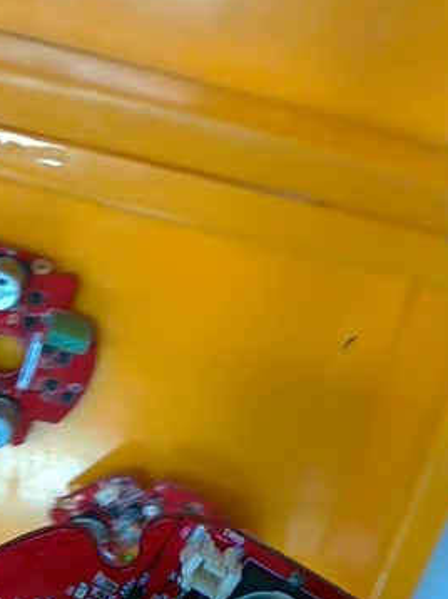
Estimate, in the real 3D scene, the distance from the spot at pixel <300, 469> to the spot at pixel <223, 268>. Answer in inches.
4.0
between the spot at pixel <74, 313> and the spot at pixel <168, 213> which is further from camera
spot at pixel <74, 313>
How far from the camera would you say the spot at pixel <301, 472> is? Answer in inches.
11.6
